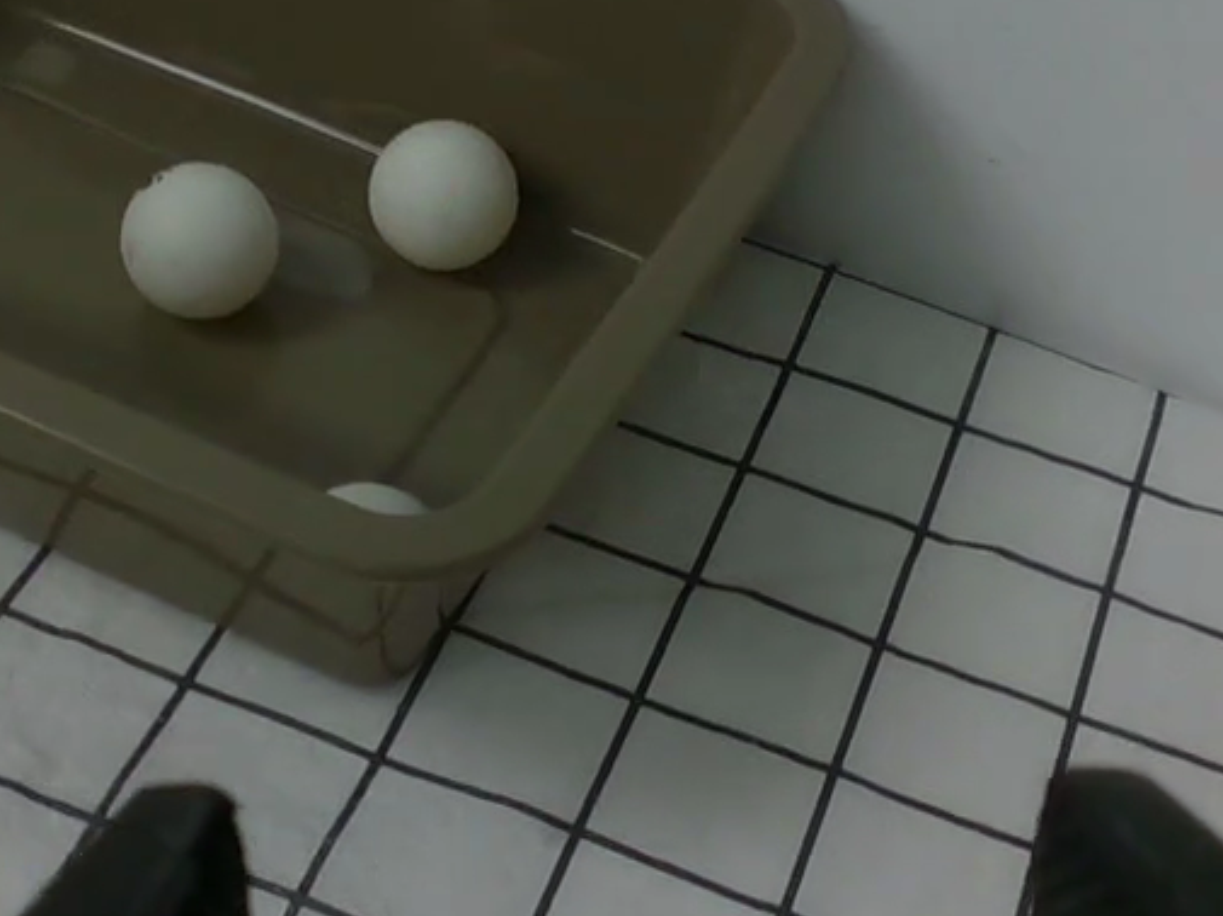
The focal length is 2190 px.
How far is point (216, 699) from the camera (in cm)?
49.2
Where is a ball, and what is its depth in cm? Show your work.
Location: (446, 178)
Endpoints: (369, 196), (517, 196)
Span in pixels = 517 - 369 = 148 px
Real span ≈ 3.9 cm
Distance = focal length × real span / span in pixels = 2190 × 3.9 / 148 = 57.7 cm
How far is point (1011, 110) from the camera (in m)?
0.557
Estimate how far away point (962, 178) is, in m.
0.577
